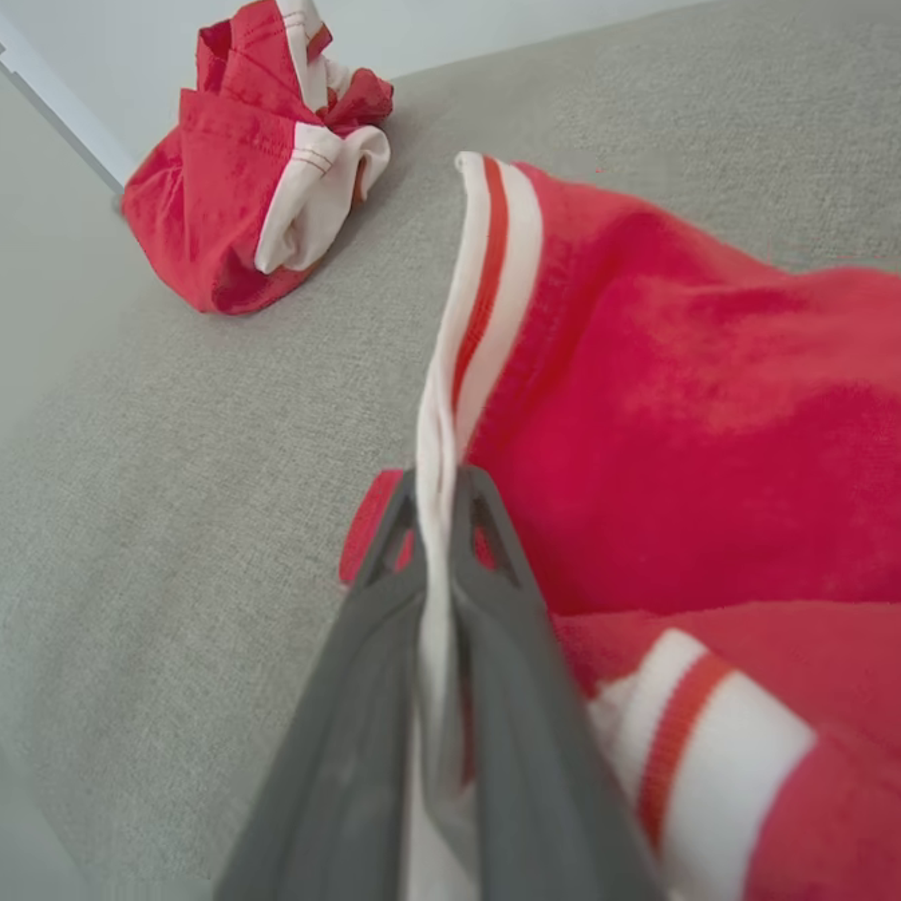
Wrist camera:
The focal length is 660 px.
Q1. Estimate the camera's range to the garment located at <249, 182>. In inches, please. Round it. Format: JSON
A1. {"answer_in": 11}

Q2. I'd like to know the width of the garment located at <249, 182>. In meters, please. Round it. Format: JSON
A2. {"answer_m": 0.09}

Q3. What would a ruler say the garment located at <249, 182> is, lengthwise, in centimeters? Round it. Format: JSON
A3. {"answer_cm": 14}

